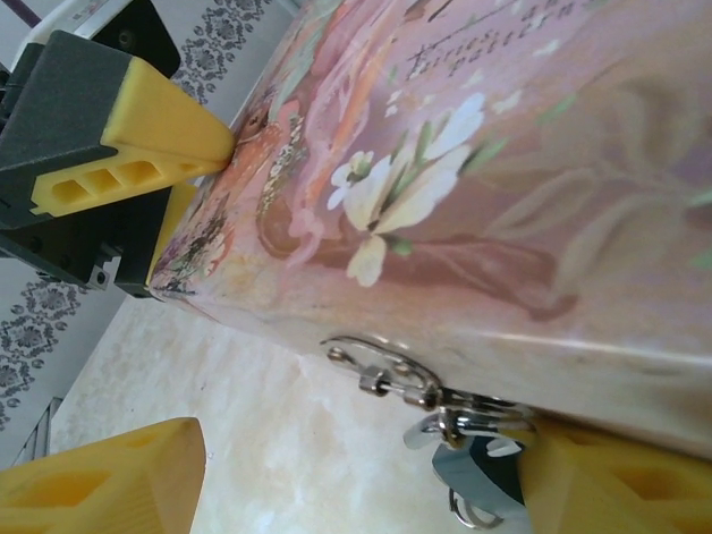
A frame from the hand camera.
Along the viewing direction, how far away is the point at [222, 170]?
About 0.154 m from the camera.
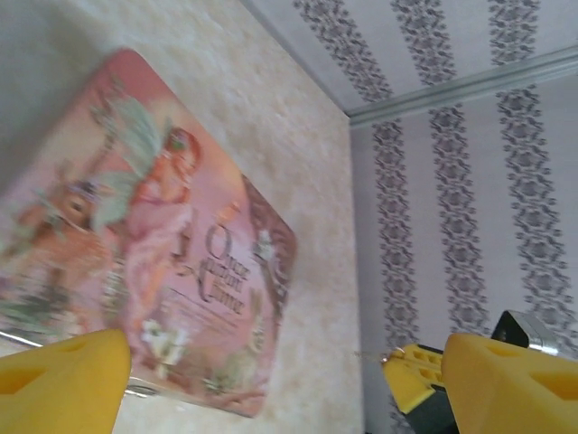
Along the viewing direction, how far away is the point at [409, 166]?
About 0.815 m from the camera.
